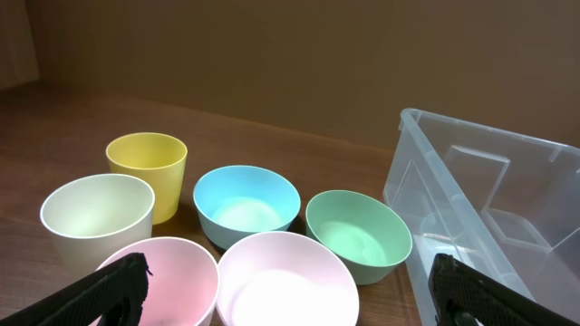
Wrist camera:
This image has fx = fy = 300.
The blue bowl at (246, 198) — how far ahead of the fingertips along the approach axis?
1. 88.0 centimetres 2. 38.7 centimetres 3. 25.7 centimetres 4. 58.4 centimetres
3
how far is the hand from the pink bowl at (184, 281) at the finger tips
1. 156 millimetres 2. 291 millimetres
1
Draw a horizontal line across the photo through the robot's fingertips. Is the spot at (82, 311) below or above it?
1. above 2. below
2
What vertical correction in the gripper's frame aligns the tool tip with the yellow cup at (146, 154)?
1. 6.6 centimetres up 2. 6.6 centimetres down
2
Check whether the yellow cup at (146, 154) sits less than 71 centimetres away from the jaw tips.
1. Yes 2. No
1
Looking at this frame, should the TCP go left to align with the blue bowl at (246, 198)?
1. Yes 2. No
1
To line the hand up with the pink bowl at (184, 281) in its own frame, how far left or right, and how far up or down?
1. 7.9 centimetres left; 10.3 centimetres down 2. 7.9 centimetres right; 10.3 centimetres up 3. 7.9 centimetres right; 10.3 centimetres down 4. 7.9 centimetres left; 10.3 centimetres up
1
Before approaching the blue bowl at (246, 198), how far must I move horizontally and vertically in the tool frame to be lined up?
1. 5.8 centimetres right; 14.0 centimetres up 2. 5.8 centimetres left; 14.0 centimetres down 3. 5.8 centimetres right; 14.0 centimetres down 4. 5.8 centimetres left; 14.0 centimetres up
2
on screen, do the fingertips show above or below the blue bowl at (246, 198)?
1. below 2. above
1
